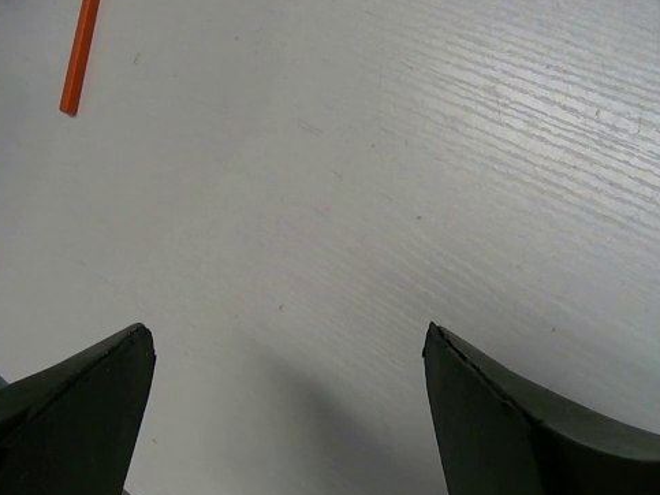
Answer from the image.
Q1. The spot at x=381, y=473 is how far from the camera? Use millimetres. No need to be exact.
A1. 218 mm

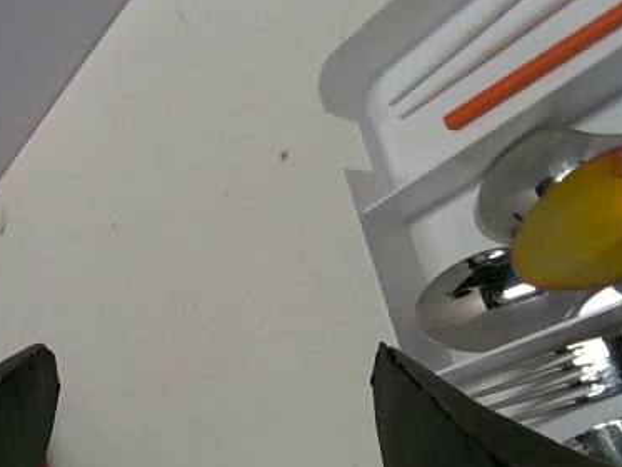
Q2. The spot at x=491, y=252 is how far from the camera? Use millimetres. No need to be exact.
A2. 262 mm

